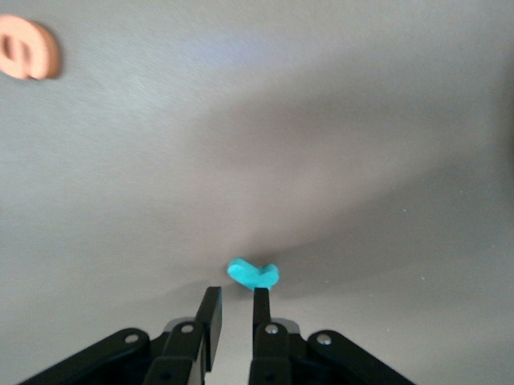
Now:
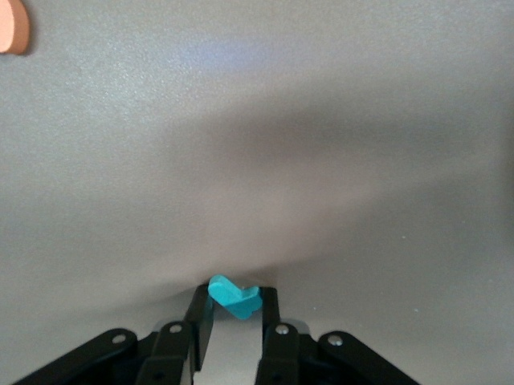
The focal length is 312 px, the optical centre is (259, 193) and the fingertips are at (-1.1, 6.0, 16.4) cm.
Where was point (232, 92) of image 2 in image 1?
[234, 91]
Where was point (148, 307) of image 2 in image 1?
[176, 291]
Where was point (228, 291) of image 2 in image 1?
[246, 271]
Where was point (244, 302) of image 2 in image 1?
[262, 279]
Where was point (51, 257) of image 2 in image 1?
[91, 251]
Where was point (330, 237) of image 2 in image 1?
[336, 216]
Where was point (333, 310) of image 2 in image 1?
[344, 282]
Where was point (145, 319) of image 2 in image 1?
[173, 302]
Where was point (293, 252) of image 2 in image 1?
[303, 232]
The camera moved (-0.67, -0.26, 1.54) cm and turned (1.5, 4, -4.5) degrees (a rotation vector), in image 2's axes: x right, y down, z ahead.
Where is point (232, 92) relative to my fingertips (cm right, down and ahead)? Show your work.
Match in image 1: (234, 91)
Lens distortion: small
With the camera's turn undone = (234, 91) rotated by (-1.5, -4, 4.5) degrees = (220, 97)
Shift in x = 220 - 232 = -12 px
Pixels from centre = 220 - 259 = -39 px
Depth = (focal length * move right - pixels from centre * move ahead) / shift = (312 * (-0.67) - (-39) * 1.54) / (-12) = (-209.04 - (-60.06)) / (-12) = -148.98 / (-12) = 12.4 cm
Right of the camera = (x - centre x) * depth / focal length = (232 - 259) * 12.4 / 312 = -1.1 cm
Down from the camera = (y - centre y) * depth / focal length = (92 - 193) * 12.4 / 312 = -4.0 cm
From the fingertips = (right, down, depth) - fingertips = (-1.1, -4.0, 12.4) - (-1.1, 6.0, 16.4) = (0.0, -10.0, -4.0) cm
Between the fingers? no
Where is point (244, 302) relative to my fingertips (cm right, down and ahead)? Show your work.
Match in image 1: (262, 279)
Lens distortion: small
With the camera's turn undone = (262, 279) rotated by (-1.5, -4, 4.5) degrees = (233, 287)
Shift in y = 287 - 302 = -15 px
Pixels from centre = 287 - 193 = 94 px
Depth = (focal length * move down - pixels from centre * move ahead) / shift = (312 * (-0.26) - 94 * 1.54) / (-15) = (-81.12 - 144.76) / (-15) = -225.88 / (-15) = 15.1 cm
Right of the camera = (x - centre x) * depth / focal length = (244 - 259) * 15.1 / 312 = -0.7 cm
Down from the camera = (y - centre y) * depth / focal length = (302 - 193) * 15.1 / 312 = 5.3 cm
From the fingertips = (right, down, depth) - fingertips = (-0.7, 5.3, 15.1) - (-1.1, 6.0, 16.4) = (0.4, -0.7, -1.3) cm
Between the fingers? yes
